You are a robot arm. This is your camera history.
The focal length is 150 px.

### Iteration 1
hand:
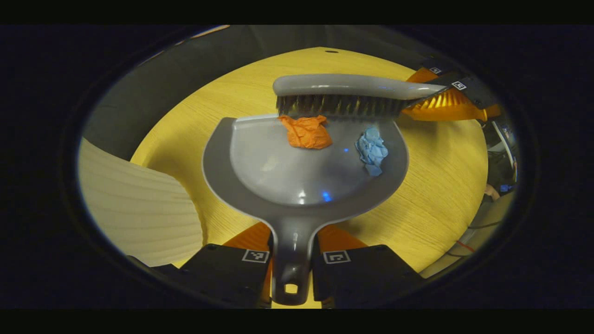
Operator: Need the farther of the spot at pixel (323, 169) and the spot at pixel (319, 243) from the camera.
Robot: That would be the spot at pixel (323, 169).
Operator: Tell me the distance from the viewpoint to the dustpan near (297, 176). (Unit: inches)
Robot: The camera is 7 inches from the dustpan near (297, 176).
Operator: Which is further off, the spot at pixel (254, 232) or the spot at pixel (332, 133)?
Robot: the spot at pixel (332, 133)

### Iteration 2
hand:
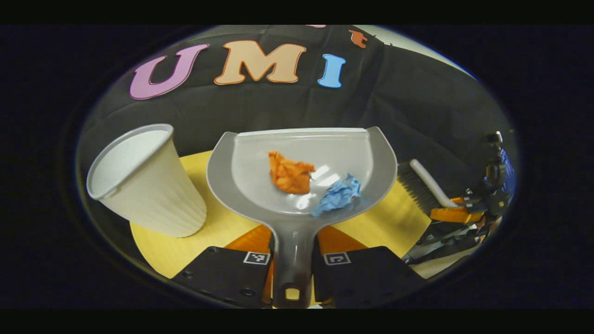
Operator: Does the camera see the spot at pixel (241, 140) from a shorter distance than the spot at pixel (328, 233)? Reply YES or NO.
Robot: NO
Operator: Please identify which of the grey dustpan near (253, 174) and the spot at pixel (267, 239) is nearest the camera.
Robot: Looks like the spot at pixel (267, 239).
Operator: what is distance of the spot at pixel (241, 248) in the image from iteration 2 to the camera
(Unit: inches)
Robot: Close to 3 inches.
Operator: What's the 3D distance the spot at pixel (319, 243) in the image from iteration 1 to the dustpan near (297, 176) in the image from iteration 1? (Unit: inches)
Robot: I get 4 inches.
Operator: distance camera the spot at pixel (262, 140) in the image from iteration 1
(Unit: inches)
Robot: Roughly 7 inches from the viewpoint.
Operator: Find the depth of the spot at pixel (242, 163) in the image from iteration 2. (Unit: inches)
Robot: 7 inches or so.
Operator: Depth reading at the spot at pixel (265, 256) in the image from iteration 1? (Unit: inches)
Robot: The depth is 3 inches.
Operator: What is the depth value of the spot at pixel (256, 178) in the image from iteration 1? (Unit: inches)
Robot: Around 7 inches.
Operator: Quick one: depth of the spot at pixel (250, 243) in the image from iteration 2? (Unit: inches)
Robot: It's roughly 4 inches from the lens.
